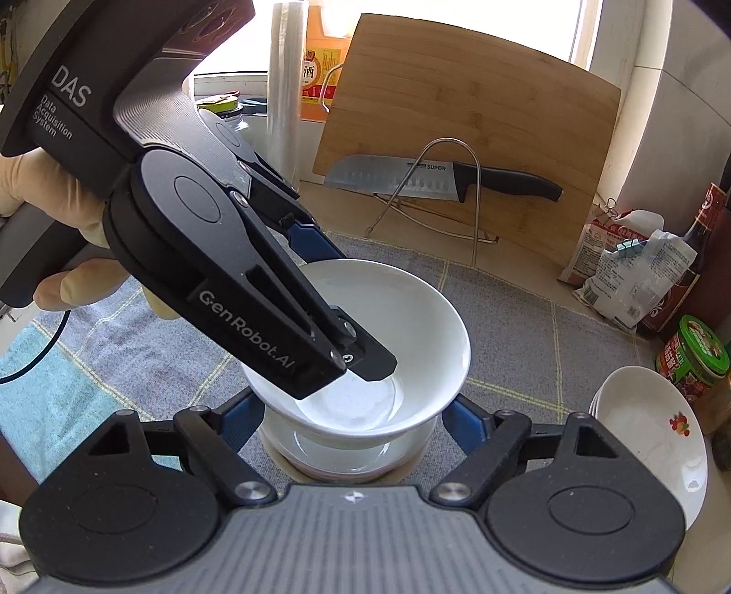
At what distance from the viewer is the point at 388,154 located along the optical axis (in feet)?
1.274

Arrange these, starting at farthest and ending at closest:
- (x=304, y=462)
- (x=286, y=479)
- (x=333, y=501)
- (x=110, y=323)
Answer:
(x=110, y=323)
(x=286, y=479)
(x=304, y=462)
(x=333, y=501)

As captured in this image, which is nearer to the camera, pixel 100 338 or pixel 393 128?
pixel 100 338

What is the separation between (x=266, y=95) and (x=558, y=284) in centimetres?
62.0

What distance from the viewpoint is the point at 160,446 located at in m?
0.085

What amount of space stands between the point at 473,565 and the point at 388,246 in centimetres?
39.8

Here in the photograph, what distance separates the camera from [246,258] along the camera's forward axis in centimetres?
8.8

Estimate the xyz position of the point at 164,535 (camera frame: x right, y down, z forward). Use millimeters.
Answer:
(-30, 36, 39)

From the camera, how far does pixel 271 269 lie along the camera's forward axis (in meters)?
0.096

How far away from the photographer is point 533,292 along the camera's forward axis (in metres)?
0.385

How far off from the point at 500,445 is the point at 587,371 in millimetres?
319

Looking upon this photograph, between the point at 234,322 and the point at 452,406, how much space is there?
0.279ft

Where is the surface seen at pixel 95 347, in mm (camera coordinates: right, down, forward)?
(-254, 33, 262)

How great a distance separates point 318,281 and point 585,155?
0.355 meters

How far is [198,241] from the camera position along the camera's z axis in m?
0.073

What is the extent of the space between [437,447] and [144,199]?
0.247 m

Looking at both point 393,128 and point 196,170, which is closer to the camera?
point 196,170

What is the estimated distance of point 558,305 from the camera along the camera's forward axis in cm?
37.3

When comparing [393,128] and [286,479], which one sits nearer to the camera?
[286,479]

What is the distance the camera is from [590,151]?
0.292m

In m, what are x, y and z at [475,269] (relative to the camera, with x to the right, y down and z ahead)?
(0.149, -0.053, 0.394)

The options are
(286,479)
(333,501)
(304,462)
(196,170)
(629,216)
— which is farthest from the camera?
(629,216)

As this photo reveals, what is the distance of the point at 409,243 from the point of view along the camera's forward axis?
0.426 meters
